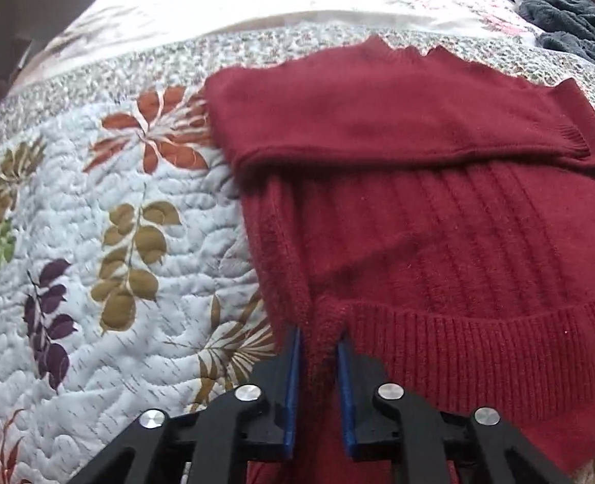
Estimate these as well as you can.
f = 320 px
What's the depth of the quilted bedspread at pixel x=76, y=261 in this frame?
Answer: approximately 17.2 cm
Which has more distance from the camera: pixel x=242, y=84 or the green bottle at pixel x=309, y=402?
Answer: This image doesn't seem to have a green bottle in it.
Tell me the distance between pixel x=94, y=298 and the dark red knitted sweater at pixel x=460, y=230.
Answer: approximately 23.7 cm
